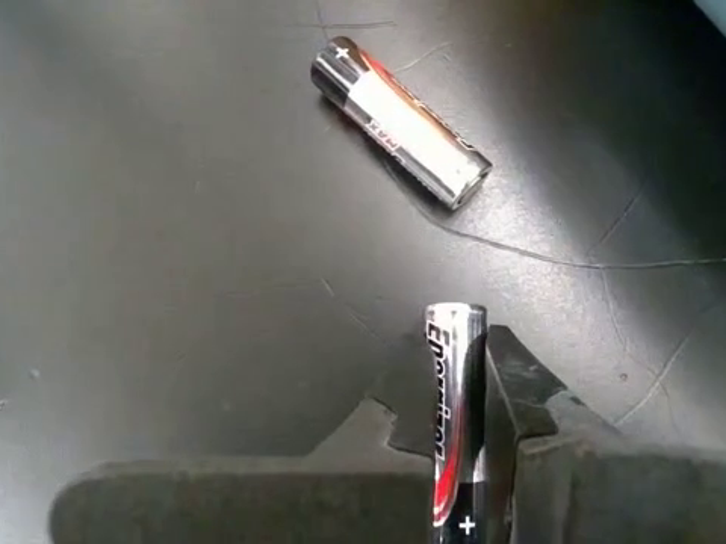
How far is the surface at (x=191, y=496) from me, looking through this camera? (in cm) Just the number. 3.5
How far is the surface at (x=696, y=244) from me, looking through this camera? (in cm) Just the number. 11.8
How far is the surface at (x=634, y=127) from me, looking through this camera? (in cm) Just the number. 12.5
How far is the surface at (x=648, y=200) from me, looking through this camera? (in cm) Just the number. 12.1
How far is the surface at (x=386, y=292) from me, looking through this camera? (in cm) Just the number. 12.7
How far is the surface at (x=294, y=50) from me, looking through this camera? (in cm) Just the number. 14.0
